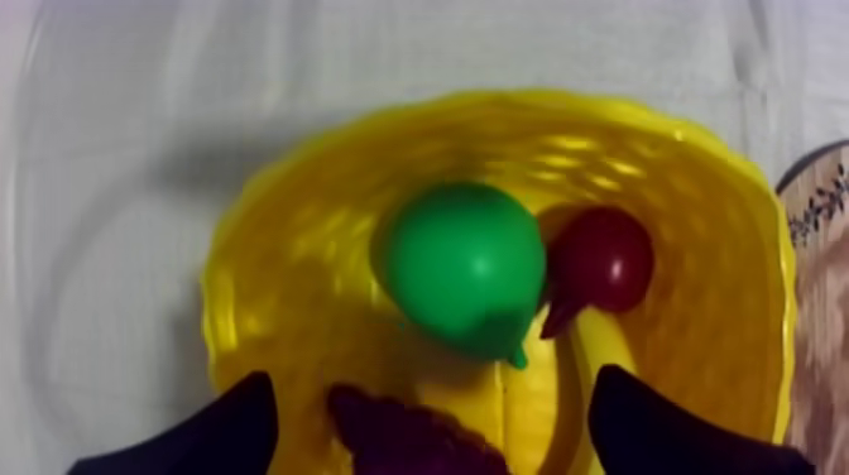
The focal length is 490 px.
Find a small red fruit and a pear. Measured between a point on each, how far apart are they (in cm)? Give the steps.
Small red fruit: at (603, 259), depth ≈ 20.6 cm
Pear: at (468, 265), depth ≈ 19.0 cm
Offset in the image plane ≈ 6.2 cm
Depth offset = 20.6 - 19.0 = 1.6 cm
Distance = sqrt(offset in the image plane^2 + depth offset^2) = sqrt(6.2^2 + 1.6^2) = 6.4 cm
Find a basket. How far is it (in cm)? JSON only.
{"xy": [505, 106], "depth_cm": 14.7}
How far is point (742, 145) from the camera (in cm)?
22.8
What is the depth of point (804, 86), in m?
0.22
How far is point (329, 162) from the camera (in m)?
0.16
